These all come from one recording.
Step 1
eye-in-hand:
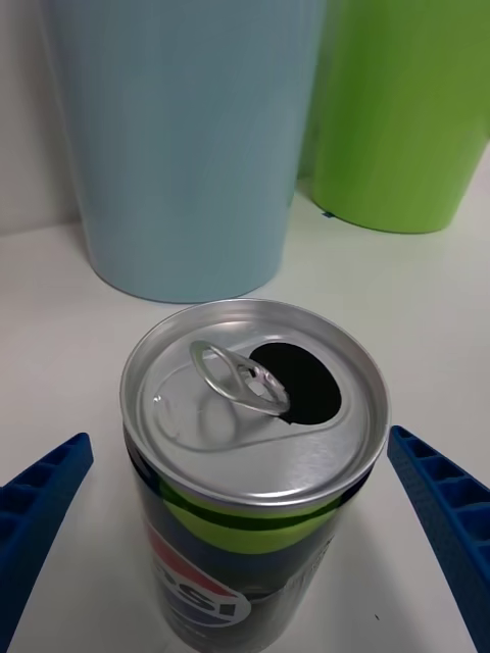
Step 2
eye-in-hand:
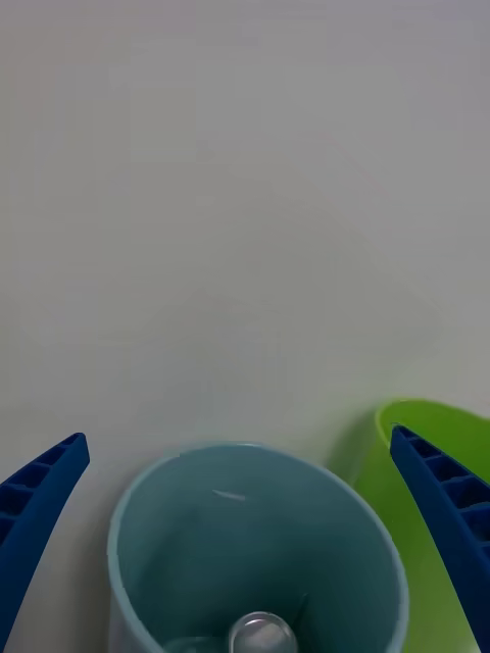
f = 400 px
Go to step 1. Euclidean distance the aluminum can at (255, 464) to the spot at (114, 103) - 19 centimetres
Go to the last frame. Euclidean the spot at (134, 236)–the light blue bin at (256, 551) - 26 centimetres
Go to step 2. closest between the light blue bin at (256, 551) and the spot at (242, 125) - the spot at (242, 125)
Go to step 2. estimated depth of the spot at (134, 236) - 21 centimetres
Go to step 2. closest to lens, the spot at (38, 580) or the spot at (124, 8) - the spot at (124, 8)
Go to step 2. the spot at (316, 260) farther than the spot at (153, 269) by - 6 centimetres
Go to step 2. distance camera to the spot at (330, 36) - 23 centimetres
